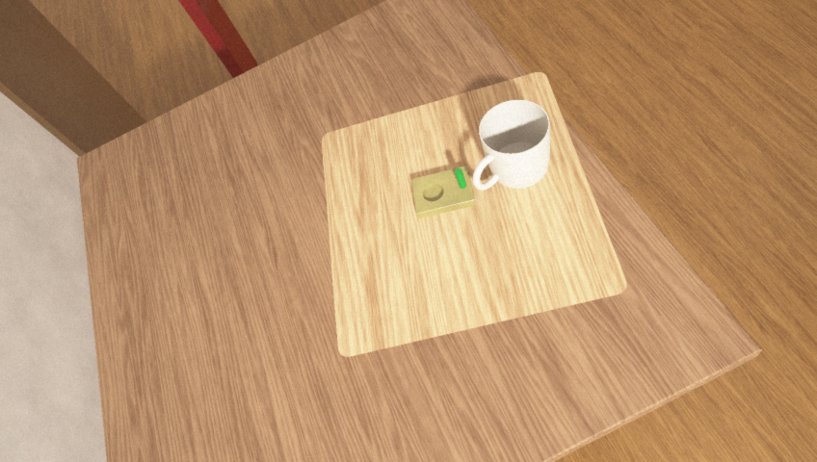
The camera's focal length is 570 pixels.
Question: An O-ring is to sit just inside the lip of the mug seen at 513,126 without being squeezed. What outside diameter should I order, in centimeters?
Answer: roughly 9.1cm

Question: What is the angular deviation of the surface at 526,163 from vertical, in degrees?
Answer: roughly 1 deg

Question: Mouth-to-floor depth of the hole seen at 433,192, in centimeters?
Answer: roughly 0.9cm

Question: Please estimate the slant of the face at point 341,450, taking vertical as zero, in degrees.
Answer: roughly 90 deg

